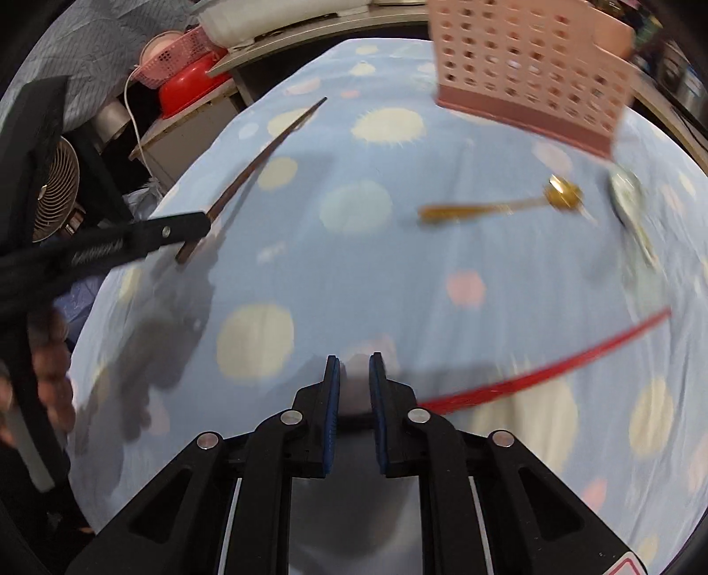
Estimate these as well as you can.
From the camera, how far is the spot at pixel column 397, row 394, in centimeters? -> 9.2 cm
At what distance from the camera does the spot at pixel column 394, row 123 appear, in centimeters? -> 20.1 cm
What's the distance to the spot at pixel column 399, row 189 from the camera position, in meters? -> 0.167 m
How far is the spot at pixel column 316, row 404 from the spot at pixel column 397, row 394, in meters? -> 0.028 m
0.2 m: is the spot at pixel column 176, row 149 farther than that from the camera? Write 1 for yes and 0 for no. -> 1
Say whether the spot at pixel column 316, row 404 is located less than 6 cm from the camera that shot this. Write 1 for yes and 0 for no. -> 0
